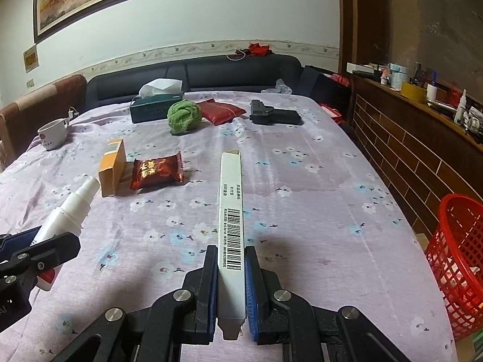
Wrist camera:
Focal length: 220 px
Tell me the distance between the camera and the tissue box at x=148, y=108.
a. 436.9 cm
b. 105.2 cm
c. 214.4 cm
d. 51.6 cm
d

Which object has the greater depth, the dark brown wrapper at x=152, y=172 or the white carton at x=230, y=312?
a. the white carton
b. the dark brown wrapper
b

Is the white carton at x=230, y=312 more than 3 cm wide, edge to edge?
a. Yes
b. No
b

